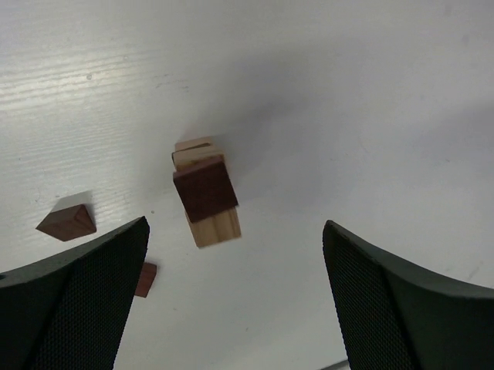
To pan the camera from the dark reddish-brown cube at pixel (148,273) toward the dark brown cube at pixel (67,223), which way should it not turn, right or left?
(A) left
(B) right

B

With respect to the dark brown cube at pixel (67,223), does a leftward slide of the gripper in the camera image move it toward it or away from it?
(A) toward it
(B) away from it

A

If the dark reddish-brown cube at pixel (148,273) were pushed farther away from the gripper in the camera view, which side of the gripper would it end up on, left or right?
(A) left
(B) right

A

